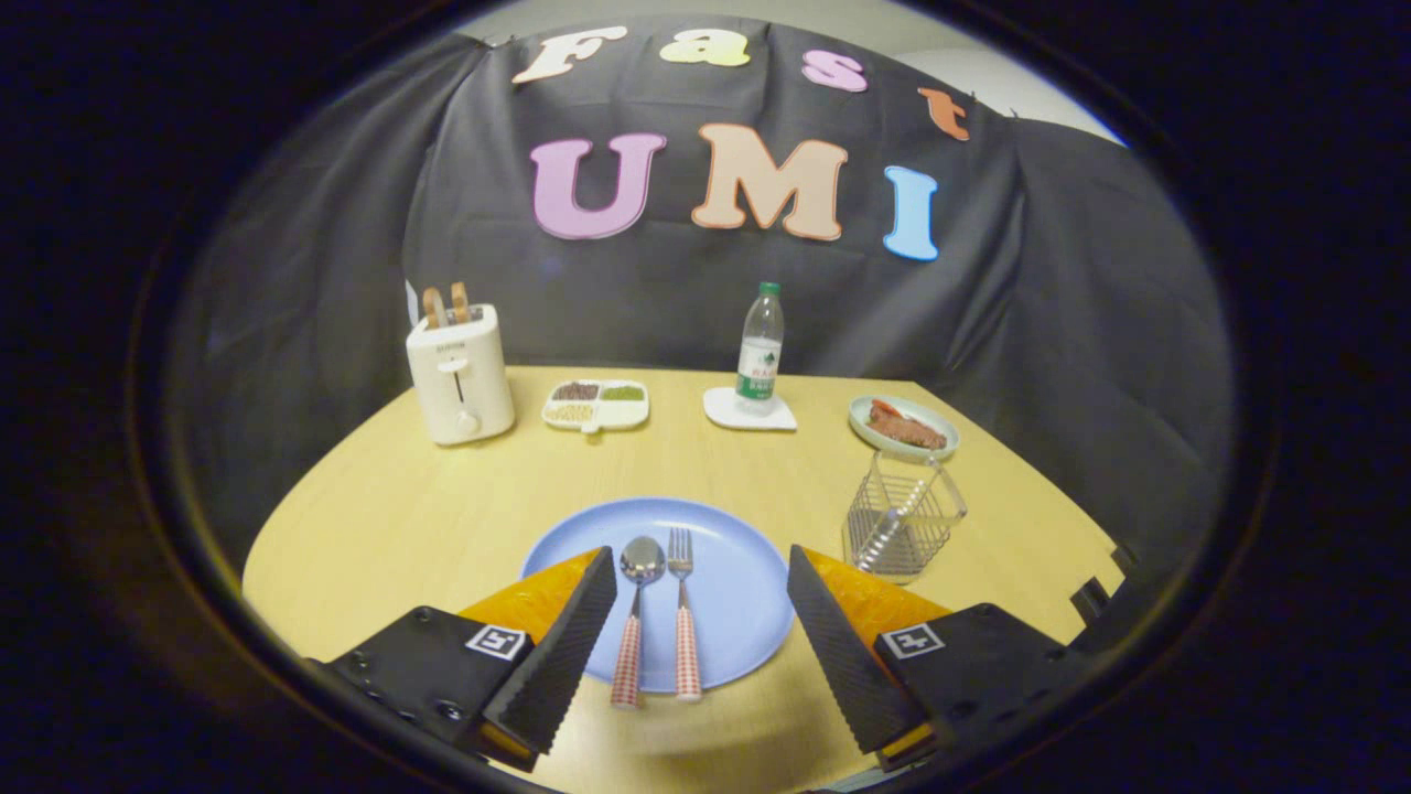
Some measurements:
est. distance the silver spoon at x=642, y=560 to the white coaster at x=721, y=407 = 351 millimetres.
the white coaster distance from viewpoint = 576 millimetres.
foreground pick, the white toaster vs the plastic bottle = The white toaster.
